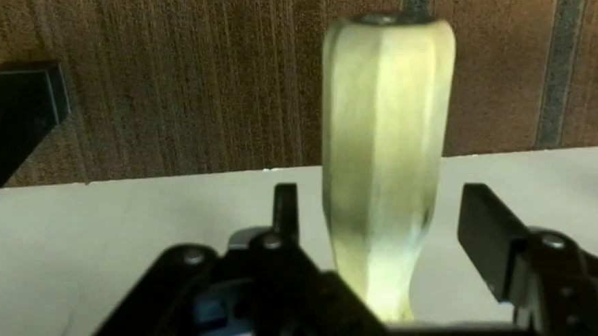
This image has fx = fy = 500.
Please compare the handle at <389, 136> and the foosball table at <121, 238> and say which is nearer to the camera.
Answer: the handle
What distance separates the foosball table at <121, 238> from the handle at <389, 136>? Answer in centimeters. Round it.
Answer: Approximately 26cm.
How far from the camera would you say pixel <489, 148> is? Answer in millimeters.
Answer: That's 1107mm.
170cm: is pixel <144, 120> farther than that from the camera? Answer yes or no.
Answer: No.
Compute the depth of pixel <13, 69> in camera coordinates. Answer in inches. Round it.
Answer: Maybe 34in.
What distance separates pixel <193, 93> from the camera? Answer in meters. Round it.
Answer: I'd say 0.96m.
